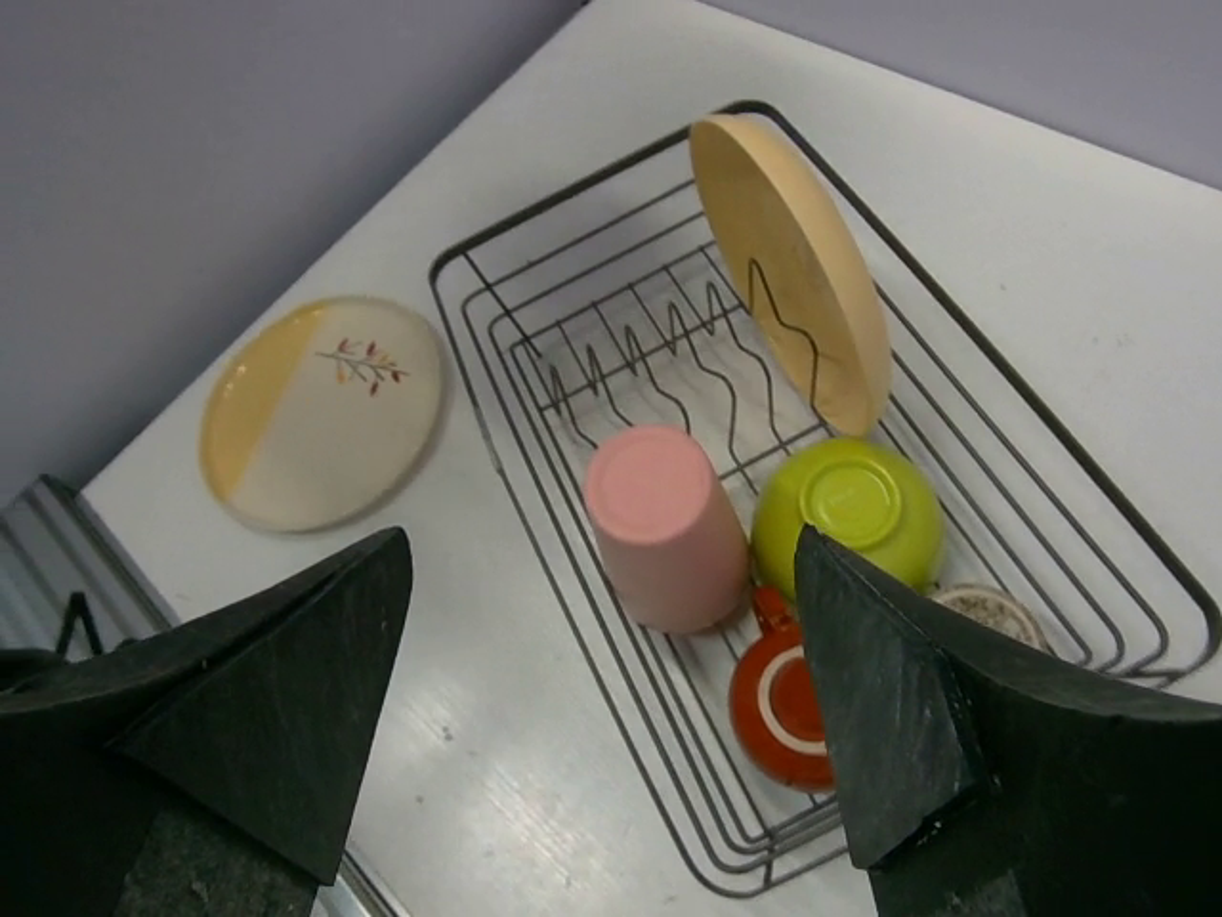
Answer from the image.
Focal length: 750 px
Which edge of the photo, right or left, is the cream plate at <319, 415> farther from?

Right.

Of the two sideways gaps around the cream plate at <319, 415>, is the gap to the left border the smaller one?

Yes.

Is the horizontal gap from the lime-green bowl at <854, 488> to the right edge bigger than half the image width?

No.

